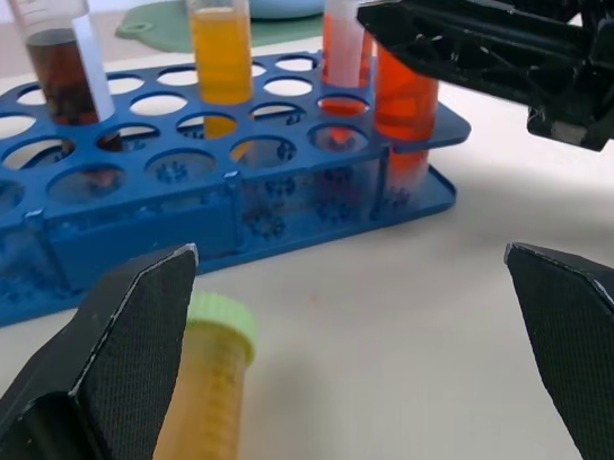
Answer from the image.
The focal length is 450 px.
Q1. Can the camera see the yellow tube right now? (Y/N)
A1. Y

Q2. From where the camera is, is the point at (368, 150) the more distant one compared to the point at (599, 309)? (Y/N)
A2. Y

